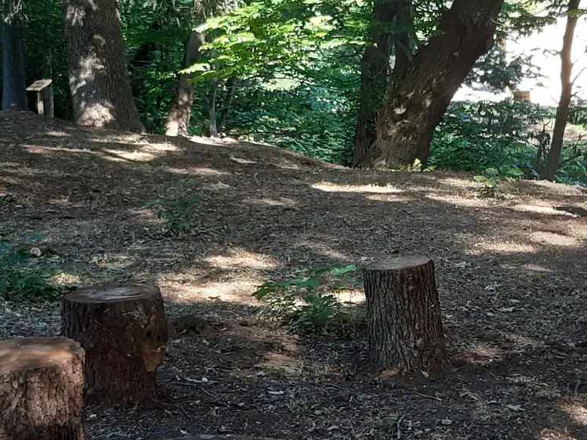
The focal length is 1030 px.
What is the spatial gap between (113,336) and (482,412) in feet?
6.30

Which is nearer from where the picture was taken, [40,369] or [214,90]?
[40,369]

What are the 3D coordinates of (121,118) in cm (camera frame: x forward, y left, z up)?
(1503, 241, 142)

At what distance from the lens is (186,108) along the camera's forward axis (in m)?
19.4

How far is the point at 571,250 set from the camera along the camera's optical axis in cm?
855

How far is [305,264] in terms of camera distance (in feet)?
26.7

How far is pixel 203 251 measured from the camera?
8677 millimetres

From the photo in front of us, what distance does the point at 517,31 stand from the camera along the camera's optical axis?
52.7 feet

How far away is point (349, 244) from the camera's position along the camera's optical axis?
8700 mm

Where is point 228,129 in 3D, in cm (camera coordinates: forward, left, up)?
(2208, 134, 188)

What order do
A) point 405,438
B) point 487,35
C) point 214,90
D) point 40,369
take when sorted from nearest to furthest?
point 40,369 → point 405,438 → point 487,35 → point 214,90

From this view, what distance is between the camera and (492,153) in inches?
750

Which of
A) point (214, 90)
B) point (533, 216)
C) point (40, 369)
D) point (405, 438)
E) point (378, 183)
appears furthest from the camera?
point (214, 90)

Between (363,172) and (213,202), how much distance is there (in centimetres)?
277

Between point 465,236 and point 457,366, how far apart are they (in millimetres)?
3179

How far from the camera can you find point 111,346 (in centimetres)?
518

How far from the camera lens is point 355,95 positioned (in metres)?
17.7

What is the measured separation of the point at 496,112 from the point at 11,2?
871cm

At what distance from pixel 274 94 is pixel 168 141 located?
900cm

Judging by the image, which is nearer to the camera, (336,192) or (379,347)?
(379,347)

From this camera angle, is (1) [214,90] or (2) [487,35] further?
(1) [214,90]

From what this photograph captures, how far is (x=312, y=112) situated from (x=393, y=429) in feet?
56.5

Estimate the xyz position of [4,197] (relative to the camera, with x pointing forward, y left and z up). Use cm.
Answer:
(1045, 283, 21)
